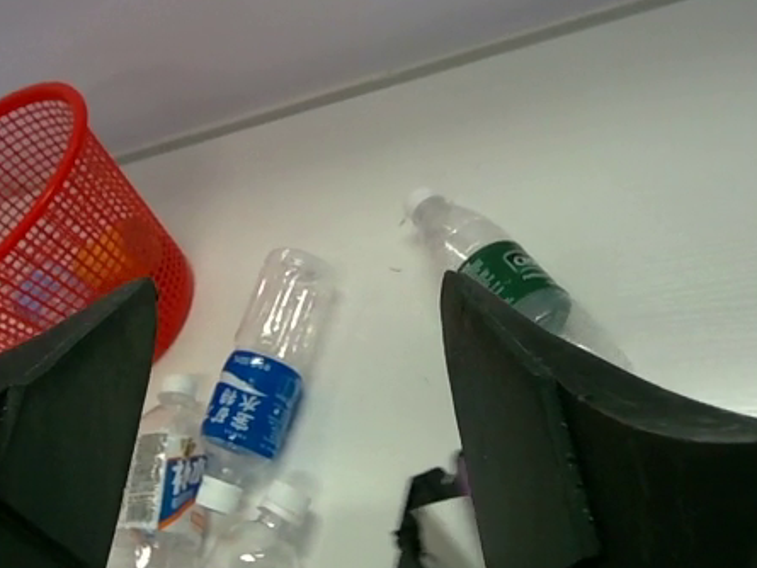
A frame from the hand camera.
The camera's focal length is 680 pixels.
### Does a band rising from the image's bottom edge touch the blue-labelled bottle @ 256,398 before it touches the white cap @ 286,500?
No

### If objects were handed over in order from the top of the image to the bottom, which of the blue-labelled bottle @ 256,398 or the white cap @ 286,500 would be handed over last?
The white cap

